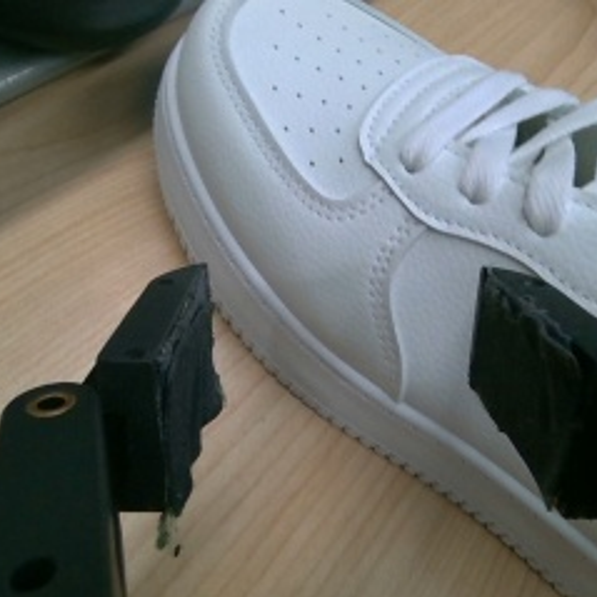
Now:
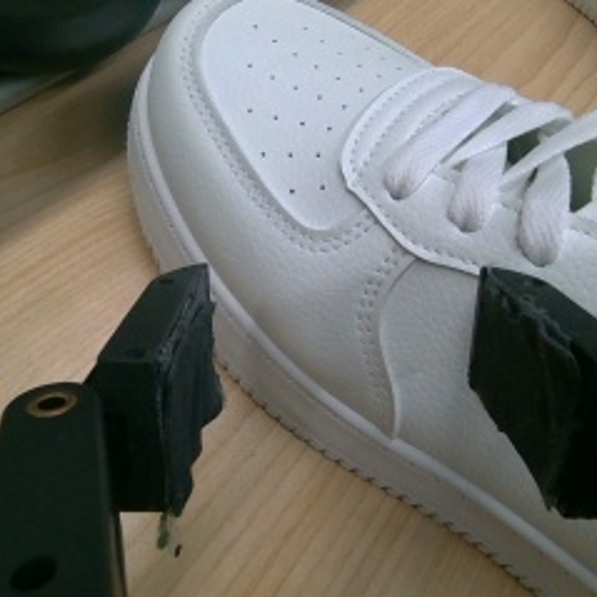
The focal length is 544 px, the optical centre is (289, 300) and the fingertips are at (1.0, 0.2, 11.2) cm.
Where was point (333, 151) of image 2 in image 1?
[352, 127]
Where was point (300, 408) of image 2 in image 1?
[310, 373]
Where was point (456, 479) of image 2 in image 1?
[457, 442]
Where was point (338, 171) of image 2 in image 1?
[356, 145]
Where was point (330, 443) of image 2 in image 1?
[338, 410]
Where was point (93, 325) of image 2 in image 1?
[115, 290]
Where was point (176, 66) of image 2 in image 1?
[205, 44]
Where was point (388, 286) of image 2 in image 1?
[400, 253]
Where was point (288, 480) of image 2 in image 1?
[295, 445]
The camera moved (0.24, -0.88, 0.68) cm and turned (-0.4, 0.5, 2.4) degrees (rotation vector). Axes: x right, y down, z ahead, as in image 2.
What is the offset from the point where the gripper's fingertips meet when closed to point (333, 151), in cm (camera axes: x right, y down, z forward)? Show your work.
In image 1: (352, 127)
Lens distortion: small
With the camera's turn undone = (352, 127) rotated by (0.4, -0.5, -2.4) degrees = (340, 121)
Parallax in y = 121 - 151 = -30 px
Pixels from centre = 121 - 300 = -179 px
Depth = (focal length * move down - pixels from centre * move ahead) / parallax = (544 * (-0.88) - (-179) * 0.68) / (-30) = (-478.72 - (-121.72)) / (-30) = -357 / (-30) = 11.9 cm
Right of the camera = (x - centre x) * depth / focal length = (333 - 289) * 11.9 / 544 = 1.0 cm
Down from the camera = (y - centre y) * depth / focal length = (151 - 300) * 11.9 / 544 = -3.3 cm
From the fingertips = (right, down, depth) - fingertips = (1.0, -3.3, 11.9) - (1.0, 0.2, 11.2) = (0.0, -3.5, 0.7) cm
Would the fingertips close on that exact spot? no
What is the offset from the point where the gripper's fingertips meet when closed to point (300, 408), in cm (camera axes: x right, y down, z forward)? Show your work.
In image 1: (310, 373)
Lens distortion: small
With the camera's turn undone = (310, 373) rotated by (0.4, -0.5, -2.4) degrees = (308, 368)
Parallax in y = 368 - 408 = -40 px
Pixels from centre = 368 - 300 = 68 px
Depth = (focal length * move down - pixels from centre * move ahead) / parallax = (544 * (-0.88) - 68 * 0.68) / (-40) = (-478.72 - 46.24) / (-40) = -524.96 / (-40) = 13.1 cm
Right of the camera = (x - centre x) * depth / focal length = (300 - 289) * 13.1 / 544 = 0.3 cm
Down from the camera = (y - centre y) * depth / focal length = (408 - 300) * 13.1 / 544 = 2.6 cm
From the fingertips = (right, down, depth) - fingertips = (0.3, 2.6, 13.1) - (1.0, 0.2, 11.2) = (-0.7, 2.4, 1.9) cm
Would the fingertips close on that exact spot? no
